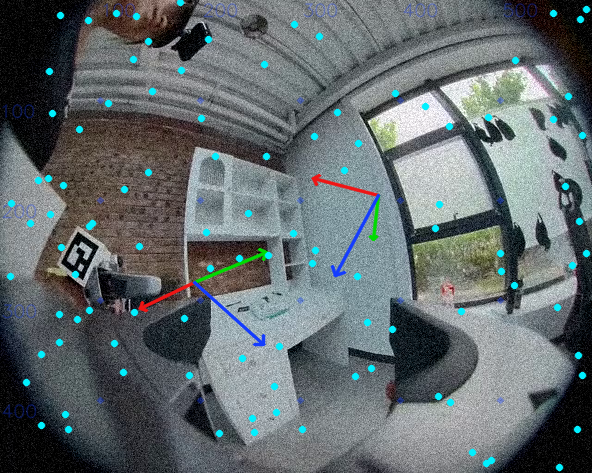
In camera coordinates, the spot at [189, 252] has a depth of 36 in.
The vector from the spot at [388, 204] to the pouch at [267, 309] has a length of 45 in.
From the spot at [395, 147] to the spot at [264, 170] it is 52 in.
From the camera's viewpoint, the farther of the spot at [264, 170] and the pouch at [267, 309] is the spot at [264, 170].
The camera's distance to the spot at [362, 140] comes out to 43 in.
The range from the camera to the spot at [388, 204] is 38 in.
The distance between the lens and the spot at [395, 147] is 43 in.
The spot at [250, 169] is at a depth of 46 in.
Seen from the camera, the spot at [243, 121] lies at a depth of 47 in.
